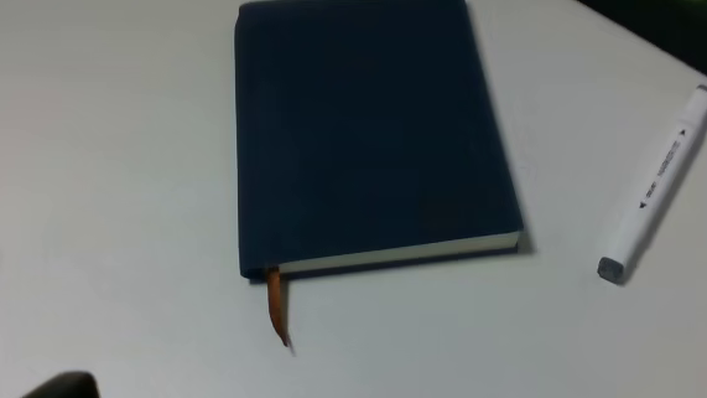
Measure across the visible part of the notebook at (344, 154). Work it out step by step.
Physical size ≈ 15.8 cm
Opposite edges: (237, 182), (494, 115)
Apparent size = √((494 − 237)² + (182 − 115)²) = 266 px
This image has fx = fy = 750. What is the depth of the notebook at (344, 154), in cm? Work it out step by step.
Distance = focal length × physical size / apparent size = 750 × 15.8 / 266 = 44.5 cm
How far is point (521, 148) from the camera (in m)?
0.464
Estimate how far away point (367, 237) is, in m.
0.407
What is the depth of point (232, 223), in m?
0.439
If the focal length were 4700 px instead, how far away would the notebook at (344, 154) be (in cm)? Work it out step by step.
Distance = focal length × physical size / apparent size = 4700 × 15.8 / 266 = 279.2 cm
